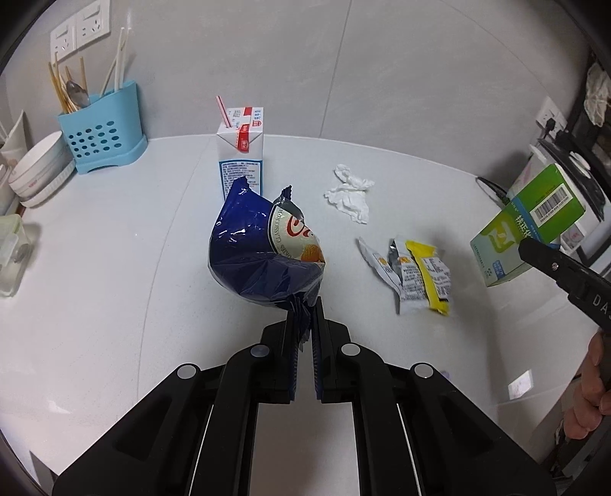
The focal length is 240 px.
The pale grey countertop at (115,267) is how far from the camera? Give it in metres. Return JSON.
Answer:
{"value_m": 0.196}
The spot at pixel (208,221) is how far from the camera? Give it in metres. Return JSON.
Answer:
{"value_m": 0.250}
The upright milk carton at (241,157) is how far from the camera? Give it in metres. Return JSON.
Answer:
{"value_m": 0.196}
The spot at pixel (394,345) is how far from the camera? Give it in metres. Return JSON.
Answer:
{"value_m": 0.197}
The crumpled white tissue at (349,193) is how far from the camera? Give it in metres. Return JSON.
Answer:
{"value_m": 0.292}
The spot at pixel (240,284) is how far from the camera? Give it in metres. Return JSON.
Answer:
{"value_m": 0.100}
